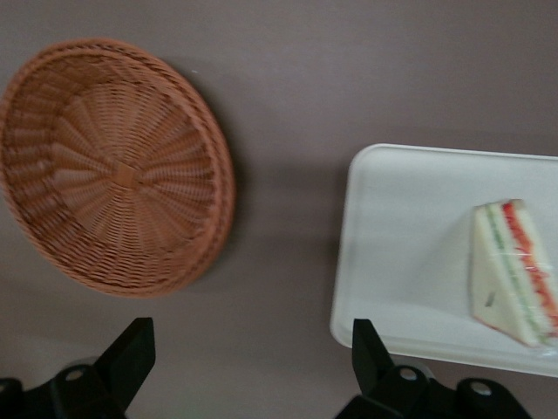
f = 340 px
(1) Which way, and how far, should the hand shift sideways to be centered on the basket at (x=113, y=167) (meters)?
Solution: 0.19 meters to the left
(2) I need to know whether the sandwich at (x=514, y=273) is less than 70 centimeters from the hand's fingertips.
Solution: yes
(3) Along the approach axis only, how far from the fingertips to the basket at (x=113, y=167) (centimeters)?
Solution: roughly 27 centimeters
